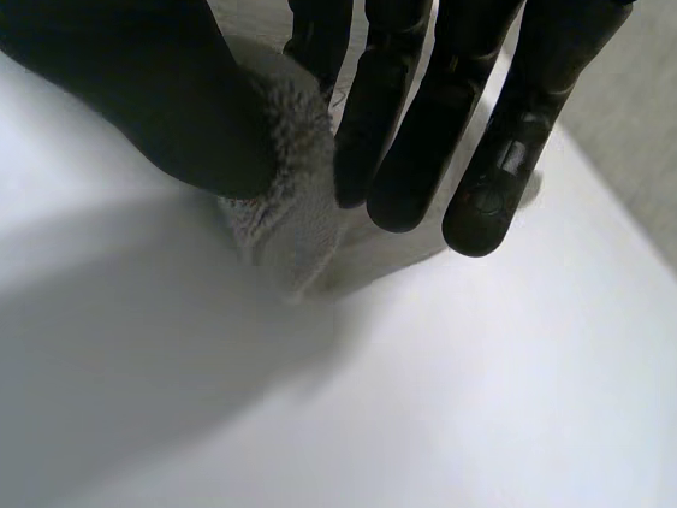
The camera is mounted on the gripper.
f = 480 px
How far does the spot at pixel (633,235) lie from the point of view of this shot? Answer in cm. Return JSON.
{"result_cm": 58.9}

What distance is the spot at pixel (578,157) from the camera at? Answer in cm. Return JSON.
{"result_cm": 60.8}

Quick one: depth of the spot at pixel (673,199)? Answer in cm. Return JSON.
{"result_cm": 57.9}

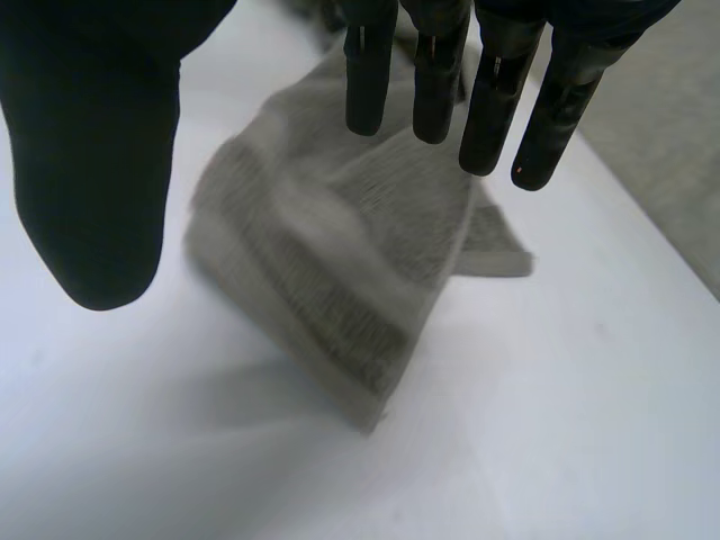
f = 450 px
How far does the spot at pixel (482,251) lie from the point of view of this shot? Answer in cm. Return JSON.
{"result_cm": 47.9}

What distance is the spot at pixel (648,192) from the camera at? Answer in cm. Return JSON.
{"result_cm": 64.9}

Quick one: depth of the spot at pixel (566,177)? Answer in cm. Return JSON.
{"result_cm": 63.6}

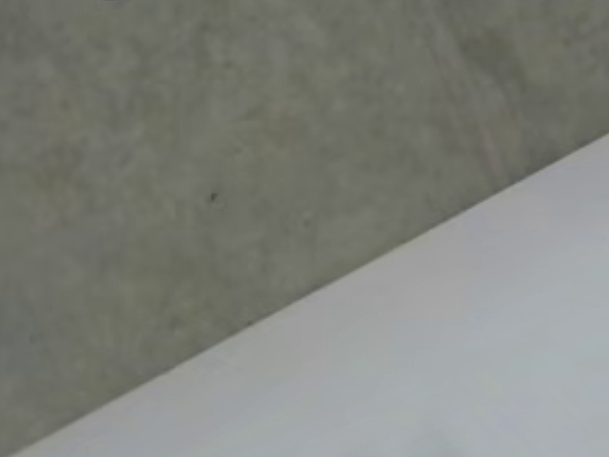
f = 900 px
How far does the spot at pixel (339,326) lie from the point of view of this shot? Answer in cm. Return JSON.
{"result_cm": 62.9}

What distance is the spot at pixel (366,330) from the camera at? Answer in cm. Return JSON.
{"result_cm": 60.7}

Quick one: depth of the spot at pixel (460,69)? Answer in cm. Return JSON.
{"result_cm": 68.8}

